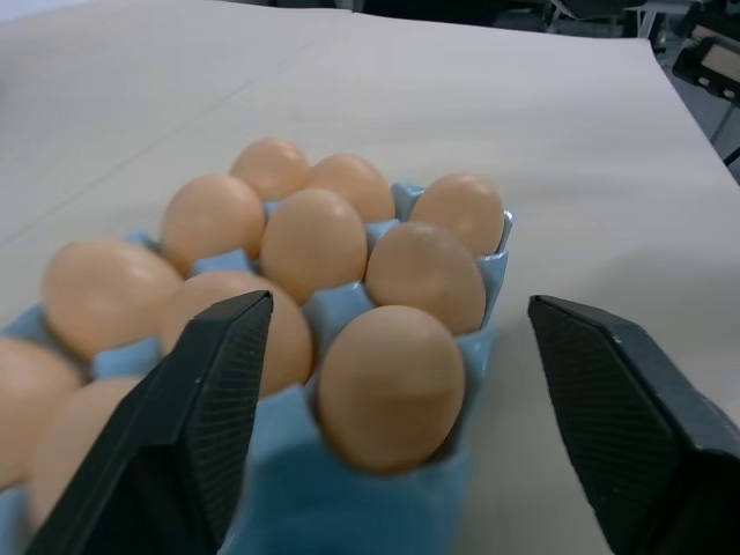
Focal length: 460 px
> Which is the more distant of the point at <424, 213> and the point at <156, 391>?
The point at <424, 213>
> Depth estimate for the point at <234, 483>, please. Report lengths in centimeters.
7.5 centimetres
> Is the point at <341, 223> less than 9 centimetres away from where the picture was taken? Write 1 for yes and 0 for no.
0
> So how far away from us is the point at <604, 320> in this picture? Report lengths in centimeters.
7.9 centimetres
